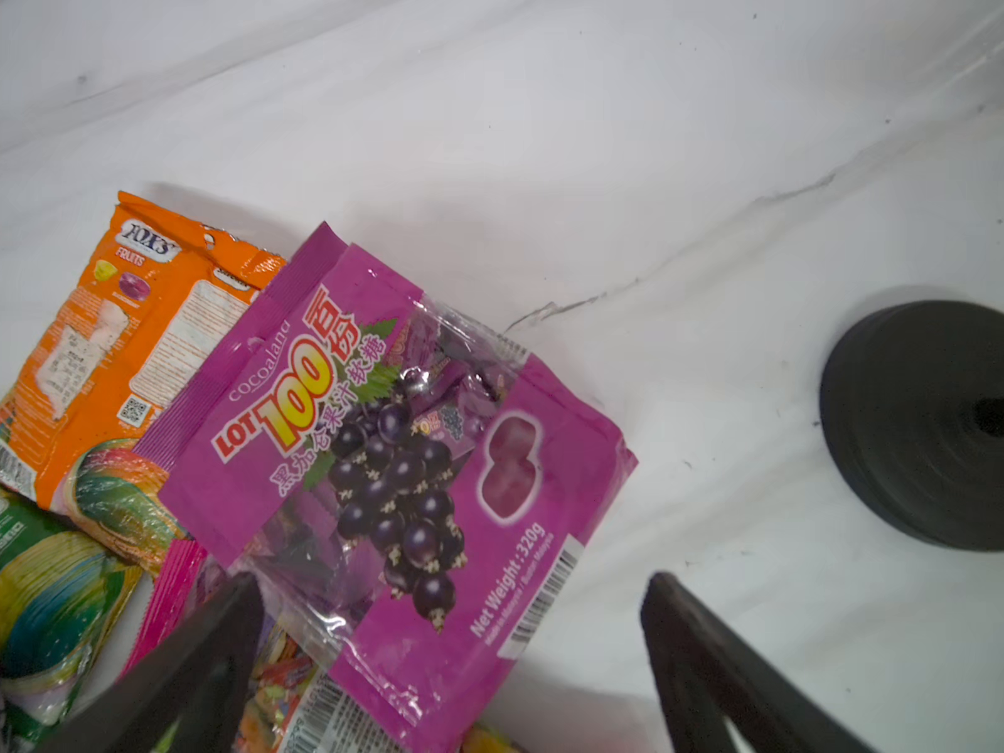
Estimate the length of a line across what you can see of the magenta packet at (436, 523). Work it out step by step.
True span ~ 15.9 cm
Opposite edges: (245, 363), (544, 614)
Span in pixels = sqrt((544 - 245)**2 + (614 - 363)**2) = 390 px
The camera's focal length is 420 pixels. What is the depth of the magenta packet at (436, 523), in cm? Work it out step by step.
Distance = focal length * true span / span in pixels = 420 * 15.9 / 390 = 17.1 cm
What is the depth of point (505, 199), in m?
0.250
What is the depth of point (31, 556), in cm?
19.8
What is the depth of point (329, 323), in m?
0.179
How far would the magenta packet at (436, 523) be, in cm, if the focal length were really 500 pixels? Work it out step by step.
Distance = focal length * true span / span in pixels = 500 * 15.9 / 390 = 20.4 cm
